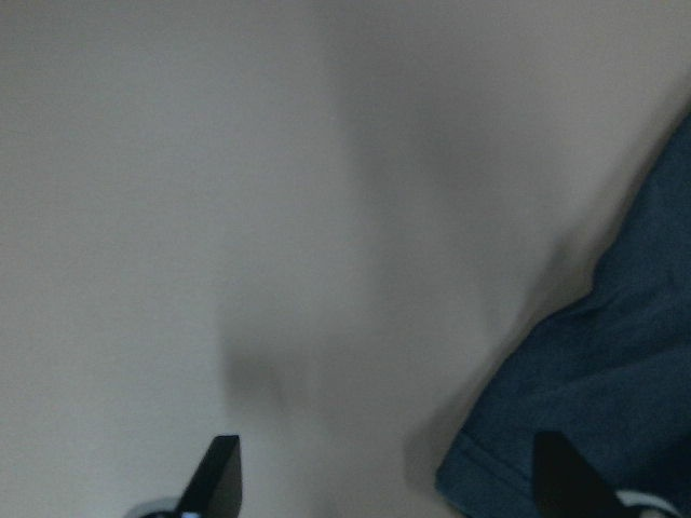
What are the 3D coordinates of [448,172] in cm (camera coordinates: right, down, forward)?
(4.8, -4.2, 23.5)

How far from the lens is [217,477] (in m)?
0.117

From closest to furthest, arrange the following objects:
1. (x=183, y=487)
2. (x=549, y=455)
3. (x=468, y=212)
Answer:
(x=549, y=455) → (x=183, y=487) → (x=468, y=212)

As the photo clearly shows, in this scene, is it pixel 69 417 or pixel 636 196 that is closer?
pixel 69 417

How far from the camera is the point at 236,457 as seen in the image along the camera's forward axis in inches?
5.24

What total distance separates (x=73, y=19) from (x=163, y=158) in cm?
7.5

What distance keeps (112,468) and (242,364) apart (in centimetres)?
6.5

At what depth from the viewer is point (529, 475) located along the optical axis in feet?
0.719

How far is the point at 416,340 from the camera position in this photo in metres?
0.224

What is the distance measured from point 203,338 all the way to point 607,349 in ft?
0.590

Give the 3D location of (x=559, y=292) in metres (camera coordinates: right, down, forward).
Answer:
(0.097, 0.014, 0.229)

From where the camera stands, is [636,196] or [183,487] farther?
[636,196]

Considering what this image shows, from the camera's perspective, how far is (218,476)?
118 mm

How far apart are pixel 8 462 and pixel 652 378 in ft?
0.906

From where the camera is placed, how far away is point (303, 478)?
0.210 m

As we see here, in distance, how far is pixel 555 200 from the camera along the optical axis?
0.236 metres

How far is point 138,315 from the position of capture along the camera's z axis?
0.690ft

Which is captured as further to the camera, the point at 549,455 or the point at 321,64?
the point at 321,64

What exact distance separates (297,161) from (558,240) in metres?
0.125

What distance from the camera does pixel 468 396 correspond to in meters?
0.223

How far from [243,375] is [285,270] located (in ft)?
0.156

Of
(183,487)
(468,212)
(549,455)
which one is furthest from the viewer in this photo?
(468,212)

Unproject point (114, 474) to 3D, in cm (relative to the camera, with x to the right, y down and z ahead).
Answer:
(-9.3, 8.5, 20.1)
